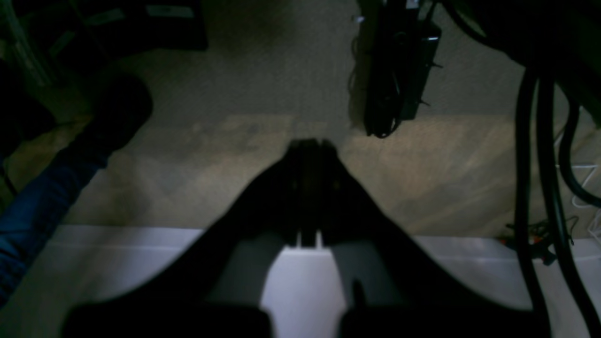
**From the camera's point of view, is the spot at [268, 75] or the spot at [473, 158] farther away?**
The spot at [473, 158]

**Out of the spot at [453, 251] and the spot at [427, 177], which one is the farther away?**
The spot at [453, 251]

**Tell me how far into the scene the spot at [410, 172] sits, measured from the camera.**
75.2cm

